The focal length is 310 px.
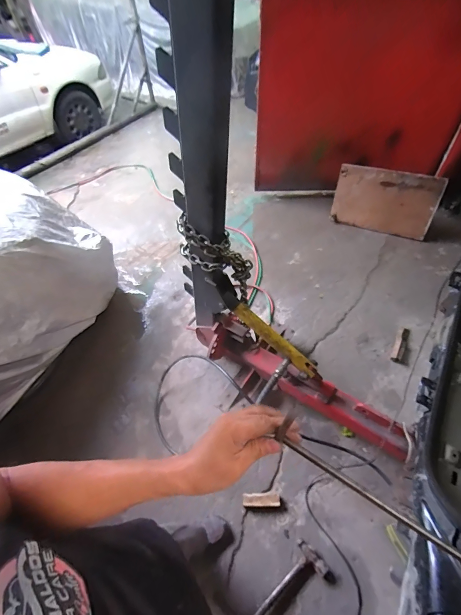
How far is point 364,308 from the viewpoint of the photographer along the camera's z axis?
5.946 feet

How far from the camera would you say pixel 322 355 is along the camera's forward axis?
1658 mm

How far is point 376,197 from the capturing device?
217.5 cm

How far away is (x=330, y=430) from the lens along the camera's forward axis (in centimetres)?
139.0

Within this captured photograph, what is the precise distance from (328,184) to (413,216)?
28.84 inches

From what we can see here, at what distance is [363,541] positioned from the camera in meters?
1.120

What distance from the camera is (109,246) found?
1626mm

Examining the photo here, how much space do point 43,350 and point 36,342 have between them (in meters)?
0.056

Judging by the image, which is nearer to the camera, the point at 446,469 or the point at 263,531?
the point at 446,469

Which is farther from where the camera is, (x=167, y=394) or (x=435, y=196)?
(x=435, y=196)

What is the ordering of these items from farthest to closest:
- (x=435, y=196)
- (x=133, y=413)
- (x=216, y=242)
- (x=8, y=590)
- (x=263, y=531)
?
(x=435, y=196) → (x=133, y=413) → (x=263, y=531) → (x=216, y=242) → (x=8, y=590)

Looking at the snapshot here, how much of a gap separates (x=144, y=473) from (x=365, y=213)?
2.338m

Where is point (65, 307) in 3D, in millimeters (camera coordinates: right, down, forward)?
(-777, -1, 1429)

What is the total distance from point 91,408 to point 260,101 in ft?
7.197

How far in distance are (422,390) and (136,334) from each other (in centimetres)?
153.6

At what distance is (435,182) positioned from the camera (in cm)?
201.7

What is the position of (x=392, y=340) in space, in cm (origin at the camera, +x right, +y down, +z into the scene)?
(86.0, 17.6, 164.4)

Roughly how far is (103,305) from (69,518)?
1.408m

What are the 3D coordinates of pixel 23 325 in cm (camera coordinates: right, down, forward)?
(-87.6, 7.7, 127.9)

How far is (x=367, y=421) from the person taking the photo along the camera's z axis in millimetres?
1186

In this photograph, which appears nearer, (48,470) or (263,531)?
(48,470)

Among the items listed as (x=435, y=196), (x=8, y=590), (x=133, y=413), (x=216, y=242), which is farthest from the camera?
(x=435, y=196)

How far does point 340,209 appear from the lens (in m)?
2.295
